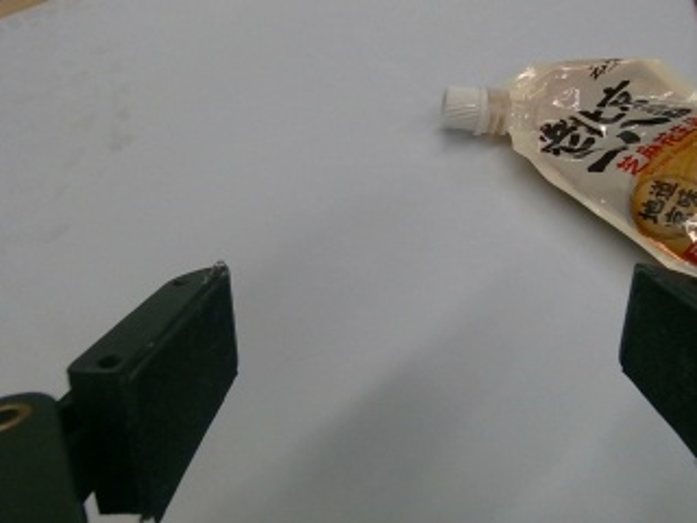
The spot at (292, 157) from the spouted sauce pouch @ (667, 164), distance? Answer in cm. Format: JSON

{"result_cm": 14.8}

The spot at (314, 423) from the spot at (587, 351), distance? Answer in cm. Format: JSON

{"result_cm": 8.8}

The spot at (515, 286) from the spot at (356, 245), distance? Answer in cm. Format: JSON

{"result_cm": 6.0}

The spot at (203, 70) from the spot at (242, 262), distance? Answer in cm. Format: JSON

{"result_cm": 13.6}

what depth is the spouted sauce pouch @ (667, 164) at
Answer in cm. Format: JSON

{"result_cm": 16.1}

